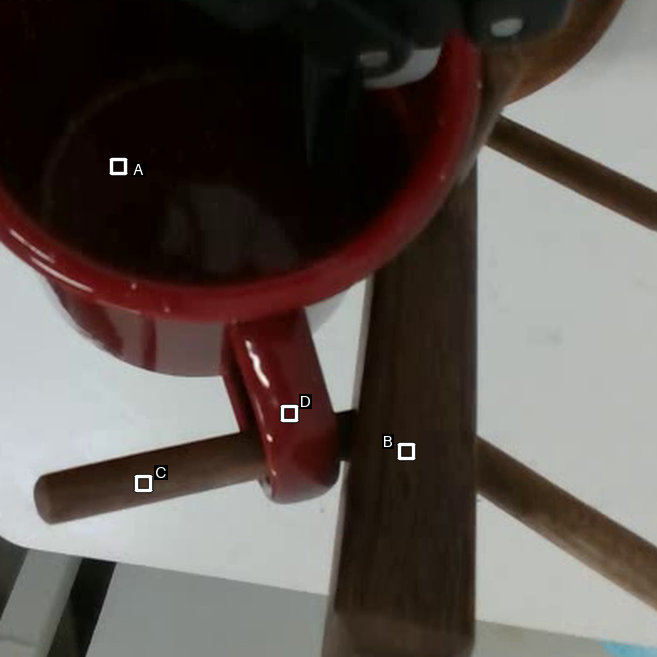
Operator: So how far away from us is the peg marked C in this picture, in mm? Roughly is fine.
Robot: 180
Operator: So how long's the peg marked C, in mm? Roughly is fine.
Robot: 41
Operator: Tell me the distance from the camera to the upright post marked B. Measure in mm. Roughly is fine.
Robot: 178
